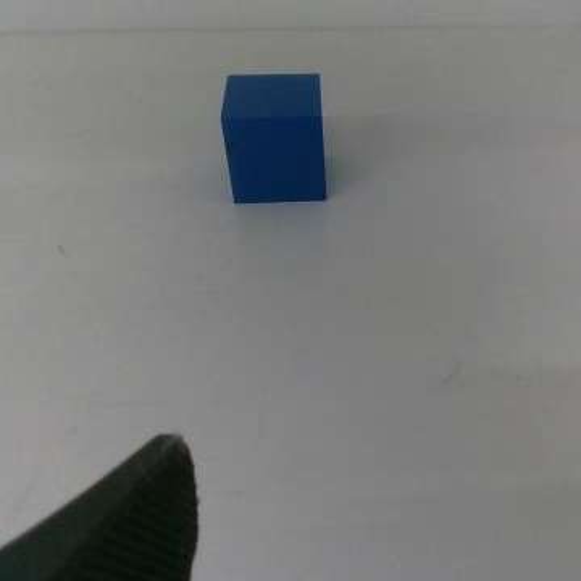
At its longest, the blue cube at (275,137) measures roughly 2.8 in.
The blue cube at (275,137) has a width of 1.9 in.
